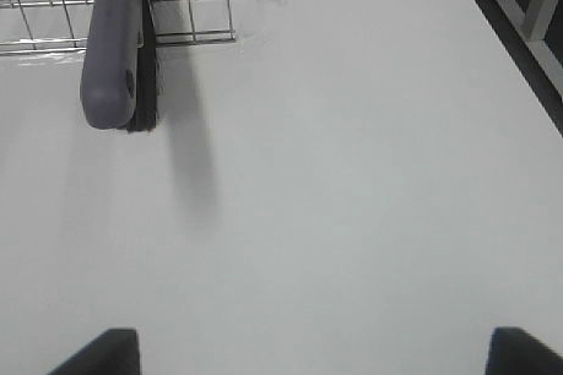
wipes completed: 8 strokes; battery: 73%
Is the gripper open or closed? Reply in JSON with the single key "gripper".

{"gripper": "open"}

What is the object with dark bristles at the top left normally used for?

Sweeping or brushing up dirt

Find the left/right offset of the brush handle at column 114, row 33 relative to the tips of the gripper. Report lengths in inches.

4.4 in to the left

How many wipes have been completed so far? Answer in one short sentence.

8 strokes have been completed so far.

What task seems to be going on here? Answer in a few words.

Unclear, possibly tidying or cleaning a table

